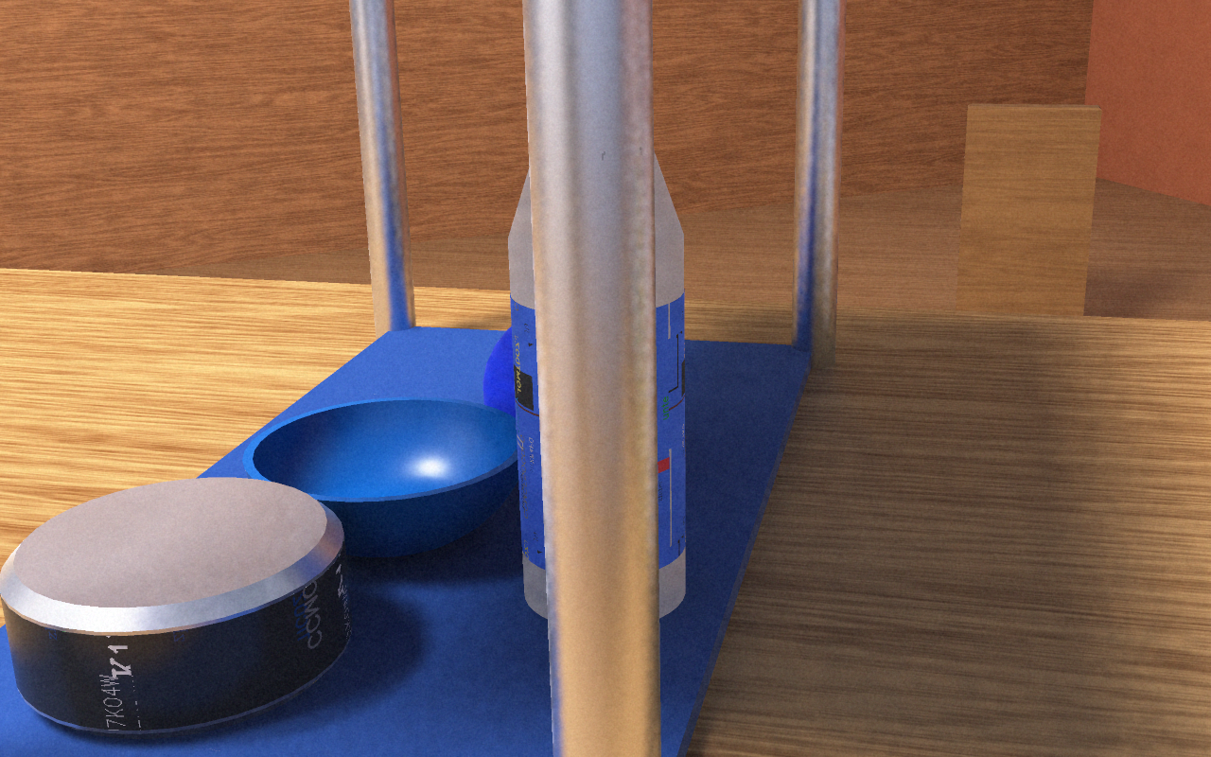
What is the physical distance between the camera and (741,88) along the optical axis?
399.4cm

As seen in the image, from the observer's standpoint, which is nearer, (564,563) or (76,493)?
(564,563)

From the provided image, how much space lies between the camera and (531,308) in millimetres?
358

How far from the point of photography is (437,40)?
3648mm

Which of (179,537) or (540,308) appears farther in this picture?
(179,537)

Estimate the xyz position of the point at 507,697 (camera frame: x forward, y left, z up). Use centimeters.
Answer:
(34.8, 2.4, -7.9)

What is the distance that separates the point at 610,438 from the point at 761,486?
0.25m

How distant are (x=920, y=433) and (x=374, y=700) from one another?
260mm

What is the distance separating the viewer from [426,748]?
32.8cm

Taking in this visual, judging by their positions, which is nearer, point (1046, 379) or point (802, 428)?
point (802, 428)

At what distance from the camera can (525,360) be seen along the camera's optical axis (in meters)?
0.36

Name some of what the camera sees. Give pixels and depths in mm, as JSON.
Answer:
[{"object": "can", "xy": [177, 607], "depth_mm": 324}]

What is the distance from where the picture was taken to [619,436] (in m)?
0.22

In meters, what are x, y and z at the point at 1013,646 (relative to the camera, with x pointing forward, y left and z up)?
(0.380, -0.110, -0.073)

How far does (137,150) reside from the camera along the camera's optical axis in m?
3.47

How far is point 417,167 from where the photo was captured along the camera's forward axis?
12.236 ft

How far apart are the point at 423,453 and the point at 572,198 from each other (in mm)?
272

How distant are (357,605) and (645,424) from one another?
0.20 meters
